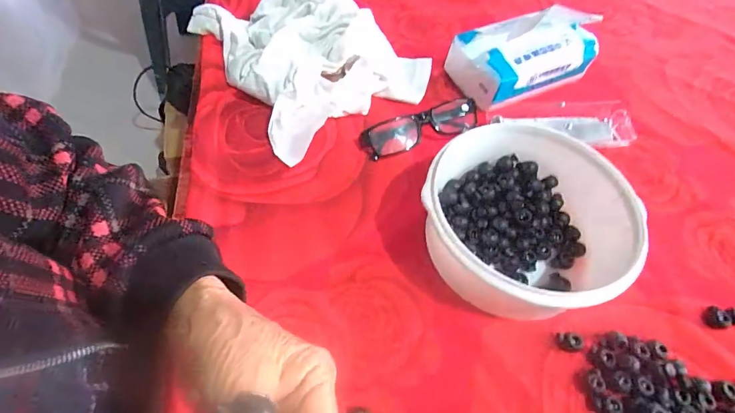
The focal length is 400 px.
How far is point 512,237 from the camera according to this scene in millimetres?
352

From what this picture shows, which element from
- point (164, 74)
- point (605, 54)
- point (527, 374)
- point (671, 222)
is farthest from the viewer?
point (164, 74)

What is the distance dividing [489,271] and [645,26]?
22.63 inches

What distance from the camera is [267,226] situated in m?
0.357

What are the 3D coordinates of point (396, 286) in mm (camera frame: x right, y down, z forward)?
(25, 68, 335)

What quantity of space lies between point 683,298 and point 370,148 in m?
0.317

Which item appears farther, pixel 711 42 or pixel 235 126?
pixel 711 42

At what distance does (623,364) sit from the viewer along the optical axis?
301 mm

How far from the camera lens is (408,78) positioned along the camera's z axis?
476 mm

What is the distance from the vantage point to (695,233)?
0.388m

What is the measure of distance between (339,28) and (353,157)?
159 mm

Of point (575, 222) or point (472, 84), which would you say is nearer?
point (575, 222)

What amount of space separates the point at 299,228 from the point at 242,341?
0.554 feet

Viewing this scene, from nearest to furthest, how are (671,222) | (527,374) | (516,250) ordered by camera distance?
(527,374) < (516,250) < (671,222)

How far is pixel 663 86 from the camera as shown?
523mm

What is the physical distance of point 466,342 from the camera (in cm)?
31.1

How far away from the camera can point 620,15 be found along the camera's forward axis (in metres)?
0.631

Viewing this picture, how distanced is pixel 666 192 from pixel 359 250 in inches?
13.13

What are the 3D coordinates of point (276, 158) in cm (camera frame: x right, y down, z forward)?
(-9.1, -4.8, 39.6)

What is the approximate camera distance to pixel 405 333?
1.029 ft

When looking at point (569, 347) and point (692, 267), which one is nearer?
point (569, 347)

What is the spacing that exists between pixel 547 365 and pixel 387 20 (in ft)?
1.557

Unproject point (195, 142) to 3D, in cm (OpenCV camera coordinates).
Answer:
(-17.4, -6.5, 39.9)
